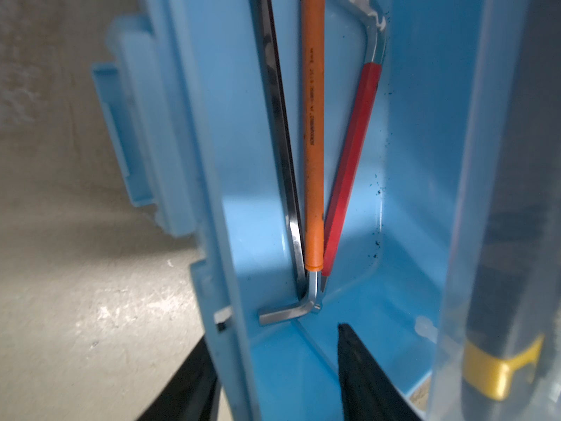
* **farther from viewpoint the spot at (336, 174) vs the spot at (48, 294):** The spot at (336, 174).
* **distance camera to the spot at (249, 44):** 10 centimeters.
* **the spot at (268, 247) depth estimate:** 14 centimeters.
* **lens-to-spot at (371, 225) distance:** 17 centimeters.
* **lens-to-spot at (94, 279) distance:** 11 centimeters.
